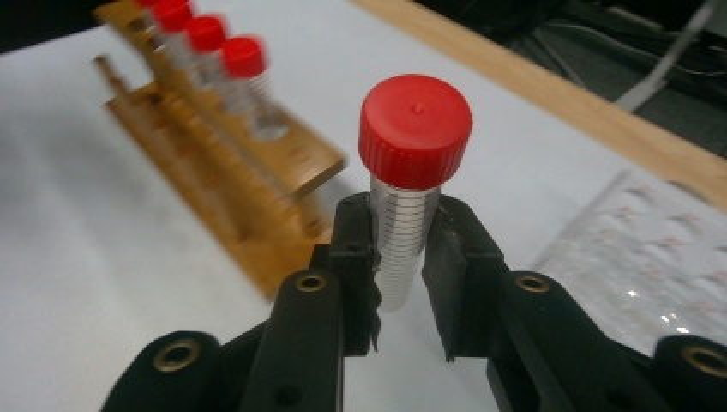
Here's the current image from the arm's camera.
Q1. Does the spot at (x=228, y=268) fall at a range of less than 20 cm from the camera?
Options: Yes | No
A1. No

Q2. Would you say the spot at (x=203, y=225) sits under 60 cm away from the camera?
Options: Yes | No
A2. Yes

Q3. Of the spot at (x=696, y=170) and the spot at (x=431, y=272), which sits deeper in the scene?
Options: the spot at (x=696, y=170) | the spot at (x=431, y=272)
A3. the spot at (x=696, y=170)

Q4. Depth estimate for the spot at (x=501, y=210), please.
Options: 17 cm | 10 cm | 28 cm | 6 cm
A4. 28 cm

